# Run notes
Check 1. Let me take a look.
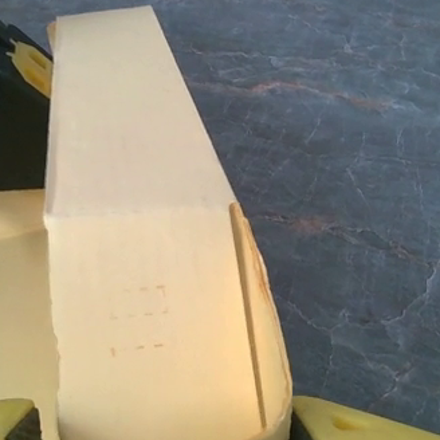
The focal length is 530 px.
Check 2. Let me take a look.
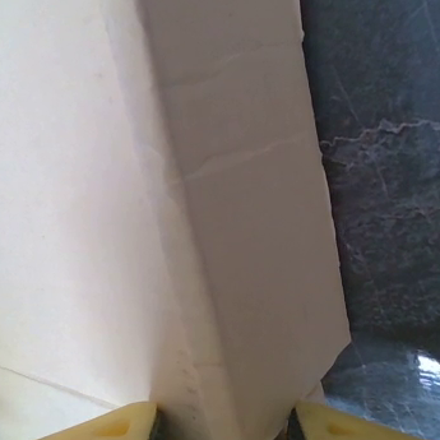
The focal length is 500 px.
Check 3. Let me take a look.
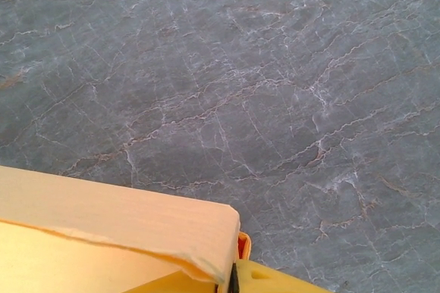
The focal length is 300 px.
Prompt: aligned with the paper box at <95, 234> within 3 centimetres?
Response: no

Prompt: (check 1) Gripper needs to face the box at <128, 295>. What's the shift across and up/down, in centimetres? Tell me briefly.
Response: 0.6 centimetres left and 1.9 centimetres up.

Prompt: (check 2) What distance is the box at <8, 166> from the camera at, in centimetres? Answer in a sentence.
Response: I'd say 9.3 centimetres.

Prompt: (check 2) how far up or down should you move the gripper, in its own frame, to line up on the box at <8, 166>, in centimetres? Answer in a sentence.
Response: Offset is 4.4 centimetres up.

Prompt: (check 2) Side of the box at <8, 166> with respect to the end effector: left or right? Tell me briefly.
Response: My answer: left.

